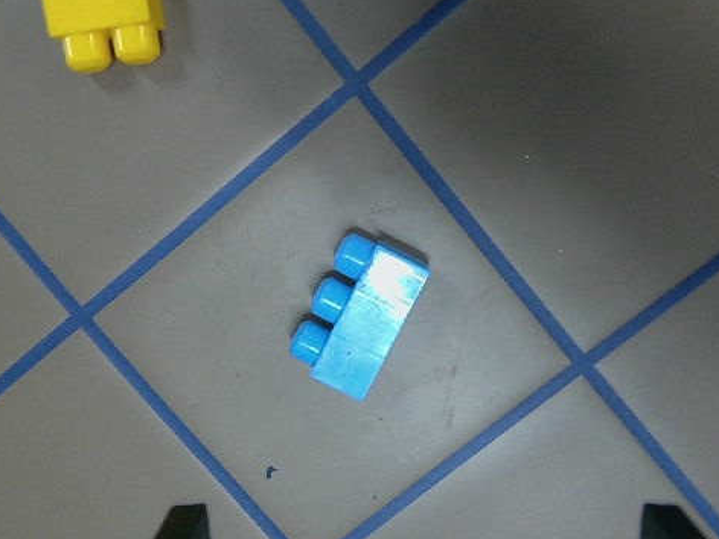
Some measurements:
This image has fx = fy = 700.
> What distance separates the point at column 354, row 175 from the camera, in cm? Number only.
44.3
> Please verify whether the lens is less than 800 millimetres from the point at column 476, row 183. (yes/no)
yes
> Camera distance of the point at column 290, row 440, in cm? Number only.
47.3
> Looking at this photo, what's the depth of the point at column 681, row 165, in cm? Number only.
43.4
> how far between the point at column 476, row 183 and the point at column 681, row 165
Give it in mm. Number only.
128
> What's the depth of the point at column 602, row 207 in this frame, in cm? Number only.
44.0
